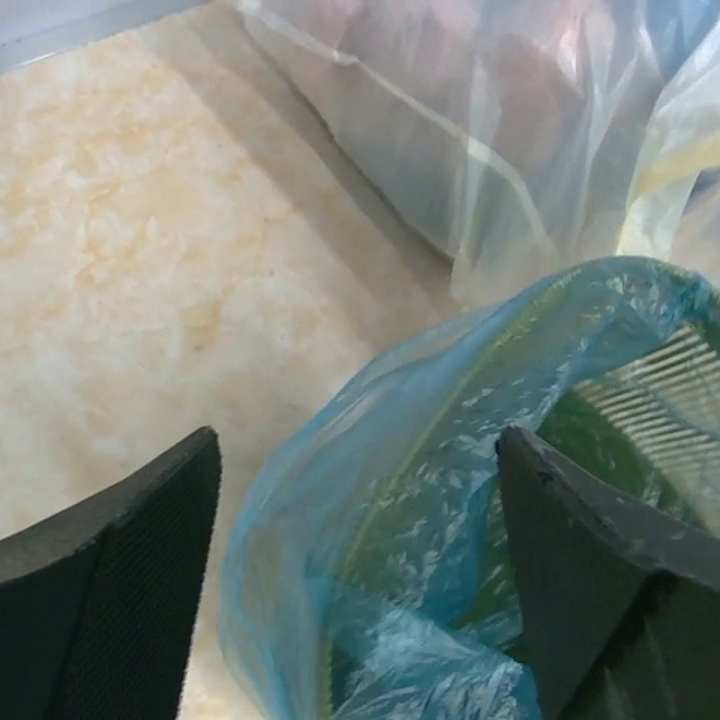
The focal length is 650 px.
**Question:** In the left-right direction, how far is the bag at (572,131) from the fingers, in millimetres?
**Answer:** Best guess: 135 mm right.

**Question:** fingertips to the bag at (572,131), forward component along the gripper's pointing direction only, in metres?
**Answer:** Around 0.298 m to go.

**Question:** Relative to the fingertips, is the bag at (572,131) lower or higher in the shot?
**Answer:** In the shot, the bag at (572,131) appears higher than the fingertips.

